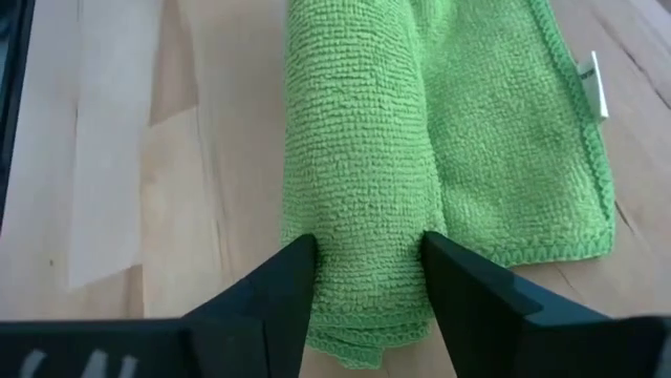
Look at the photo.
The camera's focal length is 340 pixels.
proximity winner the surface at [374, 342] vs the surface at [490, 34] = the surface at [374, 342]
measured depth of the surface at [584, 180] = 0.121 meters
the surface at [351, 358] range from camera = 0.108 meters
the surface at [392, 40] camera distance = 0.119 meters
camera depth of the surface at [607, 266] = 0.119 meters
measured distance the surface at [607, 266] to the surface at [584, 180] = 0.031 meters
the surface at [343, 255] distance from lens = 0.104 meters
